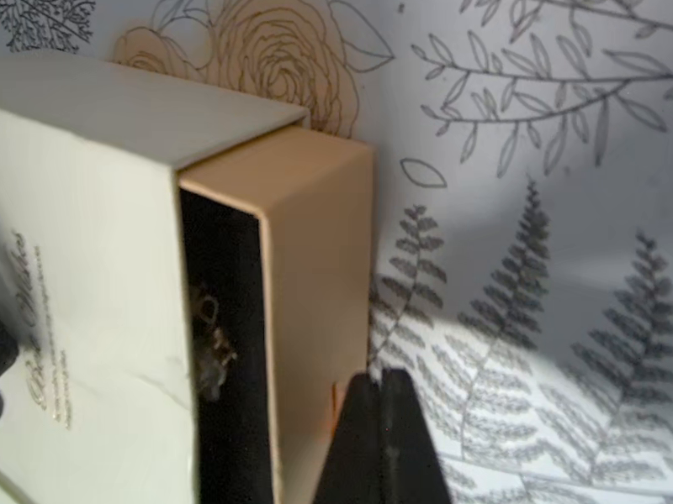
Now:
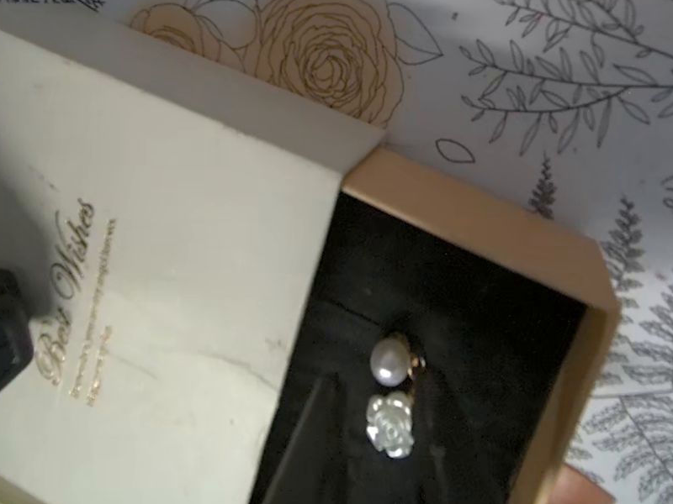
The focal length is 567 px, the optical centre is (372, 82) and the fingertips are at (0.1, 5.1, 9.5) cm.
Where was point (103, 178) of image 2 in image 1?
[20, 206]
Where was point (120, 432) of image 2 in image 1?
[92, 455]
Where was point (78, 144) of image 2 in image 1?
out of view
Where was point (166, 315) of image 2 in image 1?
[96, 336]
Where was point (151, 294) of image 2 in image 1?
[81, 316]
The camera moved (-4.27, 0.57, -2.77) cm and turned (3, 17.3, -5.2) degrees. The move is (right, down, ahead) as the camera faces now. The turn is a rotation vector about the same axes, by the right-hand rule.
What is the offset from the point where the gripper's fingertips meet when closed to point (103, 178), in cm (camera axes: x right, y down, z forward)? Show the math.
Match in image 1: (20, 206)
Lens distortion: small
Corrected for the turn = (20, 206) rotated by (-3, -17.3, 5.2) degrees = (-308, 228)
Disparity in x = -308 - 103 = -411 px
Pixels from centre = -308 - 372 = -680 px
Depth = (focal length · move right - pixels from centre · move ahead) / disparity = (567 · (-4.27) - (-680) · (-2.77)) / (-411) = (-2421.09 - 1883.6) / (-411) = -4304.69 / (-411) = 10.5 cm
Right of the camera = (x - centre x) · depth / focal length = (103 - 372) · 10.5 / 567 = -5.0 cm
Down from the camera = (y - centre y) · depth / focal length = (178 - 82) · 10.5 / 567 = 1.8 cm
Offset = (right, down, depth) - fingertips = (-5.0, 1.8, 10.5) - (0.1, 5.1, 9.5) = (-5.1, -3.3, 1.0) cm
Between the fingers? no
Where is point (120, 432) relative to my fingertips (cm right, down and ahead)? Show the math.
Match in image 1: (92, 455)
Lens distortion: small
Corrected for the turn = (92, 455) rotated by (-3, -17.3, 5.2) degrees = (-237, 559)
Disparity in x = -237 - 120 = -357 px
Pixels from centre = -237 - 372 = -609 px
Depth = (focal length · move right - pixels from centre · move ahead) / disparity = (567 · (-4.27) - (-609) · (-2.77)) / (-357) = (-2421.09 - 1686.93) / (-357) = -4108.02 / (-357) = 11.5 cm
Right of the camera ≈ -5.1 cm
Down from the camera ≈ 6.6 cm
Offset = (right, down, depth) - fingertips = (-5.1, 6.6, 11.5) - (0.1, 5.1, 9.5) = (-5.2, 1.5, 2.0) cm
Between the fingers? no
